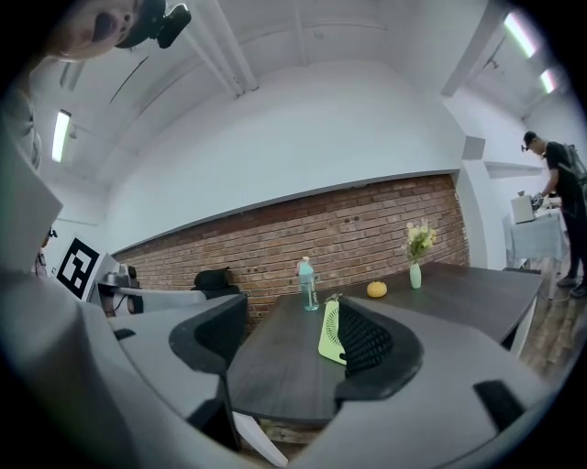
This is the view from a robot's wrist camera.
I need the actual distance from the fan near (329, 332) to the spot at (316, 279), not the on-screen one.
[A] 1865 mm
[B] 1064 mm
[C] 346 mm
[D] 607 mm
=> [D] 607 mm
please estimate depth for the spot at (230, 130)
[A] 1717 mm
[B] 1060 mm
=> [B] 1060 mm
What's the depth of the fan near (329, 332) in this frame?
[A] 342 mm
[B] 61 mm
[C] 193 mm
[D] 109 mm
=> [A] 342 mm
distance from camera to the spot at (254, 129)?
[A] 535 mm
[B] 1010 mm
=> [B] 1010 mm
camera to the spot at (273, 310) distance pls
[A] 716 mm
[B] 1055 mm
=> [A] 716 mm
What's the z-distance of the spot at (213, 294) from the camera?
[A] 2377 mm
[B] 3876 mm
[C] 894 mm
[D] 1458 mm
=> [C] 894 mm
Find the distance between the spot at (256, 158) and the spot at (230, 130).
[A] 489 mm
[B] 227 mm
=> [A] 489 mm
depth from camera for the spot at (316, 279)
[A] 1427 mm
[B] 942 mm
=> [B] 942 mm
